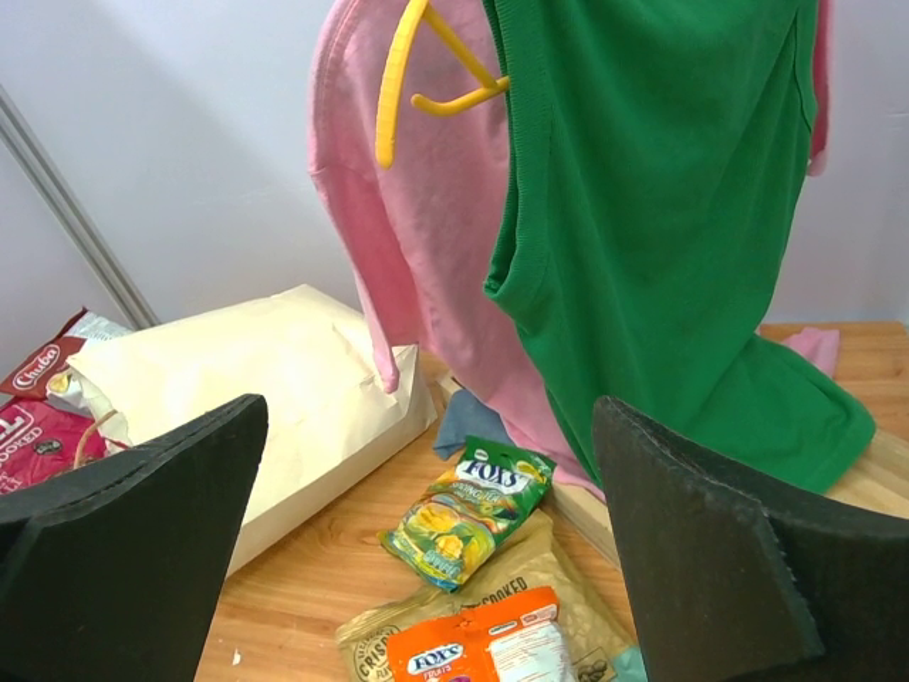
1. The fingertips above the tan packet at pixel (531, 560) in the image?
yes
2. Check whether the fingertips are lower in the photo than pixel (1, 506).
no
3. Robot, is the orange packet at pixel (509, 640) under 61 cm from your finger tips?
yes
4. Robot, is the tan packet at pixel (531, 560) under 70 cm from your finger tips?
yes
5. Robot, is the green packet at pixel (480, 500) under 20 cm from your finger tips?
no
